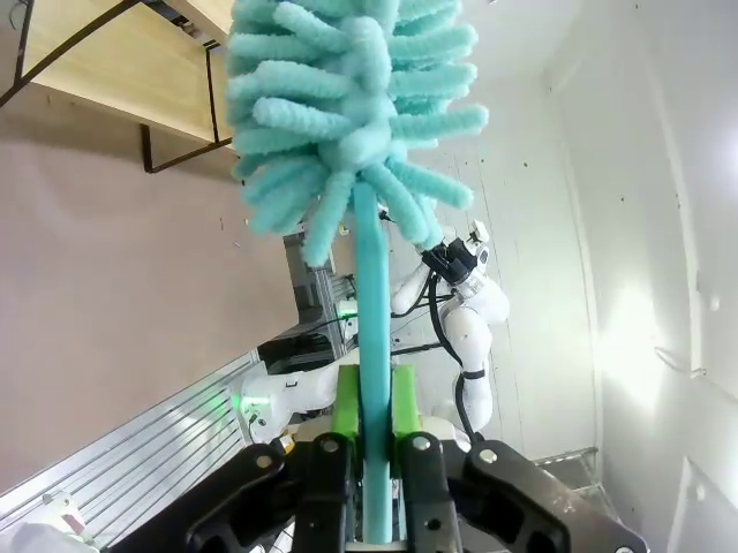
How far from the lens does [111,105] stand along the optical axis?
397mm

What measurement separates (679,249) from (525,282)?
1570mm

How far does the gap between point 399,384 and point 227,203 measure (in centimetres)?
94.5

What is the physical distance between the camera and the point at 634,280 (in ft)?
8.788

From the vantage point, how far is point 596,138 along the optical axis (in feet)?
9.324

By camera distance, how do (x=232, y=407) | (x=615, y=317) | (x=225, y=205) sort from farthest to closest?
(x=615, y=317) > (x=232, y=407) > (x=225, y=205)

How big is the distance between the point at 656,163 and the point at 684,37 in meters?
0.875

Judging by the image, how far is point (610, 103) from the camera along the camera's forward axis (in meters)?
2.515

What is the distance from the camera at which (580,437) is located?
3.627m

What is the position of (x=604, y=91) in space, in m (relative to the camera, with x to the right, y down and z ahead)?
(1.744, -1.423, 2.540)

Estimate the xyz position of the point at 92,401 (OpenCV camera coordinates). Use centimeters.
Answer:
(-38.6, 16.5, 47.7)

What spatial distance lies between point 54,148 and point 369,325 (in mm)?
604

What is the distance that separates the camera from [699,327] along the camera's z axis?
1.960m

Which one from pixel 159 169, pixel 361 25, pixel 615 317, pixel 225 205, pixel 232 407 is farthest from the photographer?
pixel 615 317

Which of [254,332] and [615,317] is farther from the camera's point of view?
[615,317]

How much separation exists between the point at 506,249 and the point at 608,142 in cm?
130.0

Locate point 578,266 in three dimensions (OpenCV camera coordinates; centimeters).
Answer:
(186.1, -14.4, 342.7)

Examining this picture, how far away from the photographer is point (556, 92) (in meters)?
3.241

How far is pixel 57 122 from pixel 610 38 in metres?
3.158

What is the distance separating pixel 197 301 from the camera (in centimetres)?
79.3

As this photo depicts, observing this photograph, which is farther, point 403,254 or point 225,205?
point 403,254

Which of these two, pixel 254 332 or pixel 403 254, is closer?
pixel 254 332

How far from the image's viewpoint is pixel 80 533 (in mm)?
470
